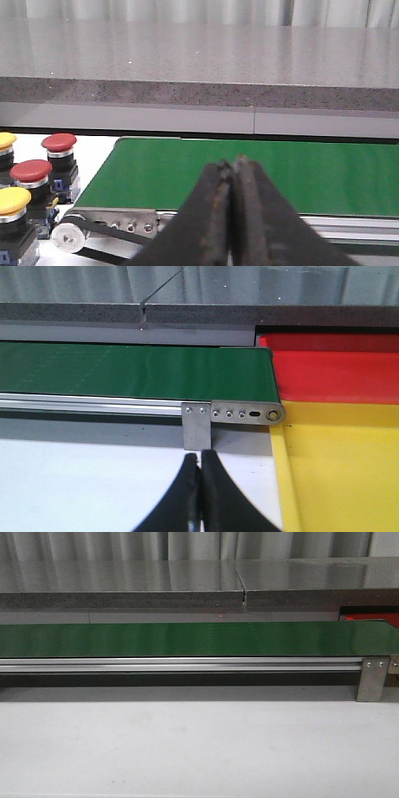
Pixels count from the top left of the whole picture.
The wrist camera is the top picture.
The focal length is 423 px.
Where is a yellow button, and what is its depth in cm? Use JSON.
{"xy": [7, 201], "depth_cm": 36.9}
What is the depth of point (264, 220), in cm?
8.3
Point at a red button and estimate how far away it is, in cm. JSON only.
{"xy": [59, 142], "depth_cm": 48.7}
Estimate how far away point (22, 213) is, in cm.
37.6
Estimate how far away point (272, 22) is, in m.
1.249
